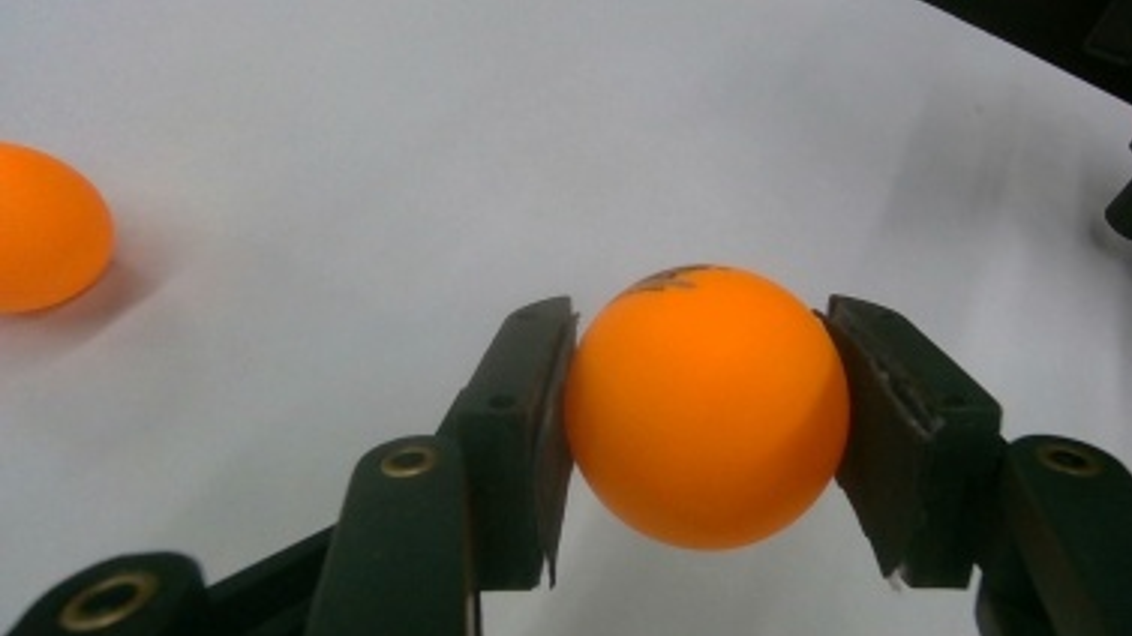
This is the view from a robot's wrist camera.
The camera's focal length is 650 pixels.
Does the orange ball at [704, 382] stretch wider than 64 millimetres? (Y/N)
N.
